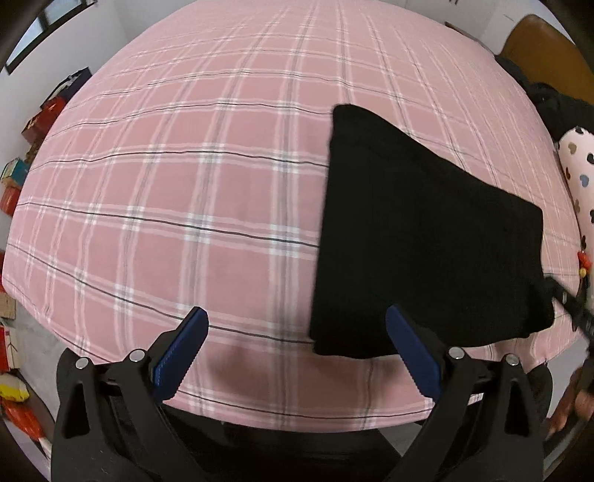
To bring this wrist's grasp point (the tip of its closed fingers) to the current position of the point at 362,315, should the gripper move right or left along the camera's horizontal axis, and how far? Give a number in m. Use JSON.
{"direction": "right", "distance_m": 0.061}

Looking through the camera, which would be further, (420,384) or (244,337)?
(244,337)

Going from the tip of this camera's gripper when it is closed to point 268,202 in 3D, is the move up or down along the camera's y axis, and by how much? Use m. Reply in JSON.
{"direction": "up", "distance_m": 0.075}

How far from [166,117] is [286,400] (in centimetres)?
39.1

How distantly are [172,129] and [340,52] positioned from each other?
13.66 inches

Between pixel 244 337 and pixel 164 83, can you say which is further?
pixel 164 83

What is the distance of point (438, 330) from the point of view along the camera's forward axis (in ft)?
0.628

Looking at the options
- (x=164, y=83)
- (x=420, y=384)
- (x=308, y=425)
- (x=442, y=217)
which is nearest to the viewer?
(x=420, y=384)

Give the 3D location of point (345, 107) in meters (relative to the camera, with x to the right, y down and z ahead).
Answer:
(0.067, -0.184, 0.270)

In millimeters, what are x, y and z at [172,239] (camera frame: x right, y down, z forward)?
(-125, -2, 209)

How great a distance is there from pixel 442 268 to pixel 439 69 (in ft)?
1.730

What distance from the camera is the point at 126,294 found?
18.7cm

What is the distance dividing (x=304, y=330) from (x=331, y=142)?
0.210 metres

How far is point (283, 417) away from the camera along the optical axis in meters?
0.174

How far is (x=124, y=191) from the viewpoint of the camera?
0.730 feet

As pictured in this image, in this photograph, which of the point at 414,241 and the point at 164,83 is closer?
the point at 414,241

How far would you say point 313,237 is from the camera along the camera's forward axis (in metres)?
0.227

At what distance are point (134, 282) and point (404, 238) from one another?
11.20 inches

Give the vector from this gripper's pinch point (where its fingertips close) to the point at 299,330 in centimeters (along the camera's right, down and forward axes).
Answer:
(0.4, 4.7, 6.7)

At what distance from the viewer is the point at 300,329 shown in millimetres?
198

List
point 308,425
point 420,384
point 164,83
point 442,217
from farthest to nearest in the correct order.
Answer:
1. point 164,83
2. point 442,217
3. point 308,425
4. point 420,384

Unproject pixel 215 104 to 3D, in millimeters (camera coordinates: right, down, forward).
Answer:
(-114, -197, 271)

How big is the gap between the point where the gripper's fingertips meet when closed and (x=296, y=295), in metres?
0.081

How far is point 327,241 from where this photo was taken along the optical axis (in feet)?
0.703

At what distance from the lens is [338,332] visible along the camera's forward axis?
0.190 metres

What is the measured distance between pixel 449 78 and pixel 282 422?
726 mm

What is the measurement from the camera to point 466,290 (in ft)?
0.671
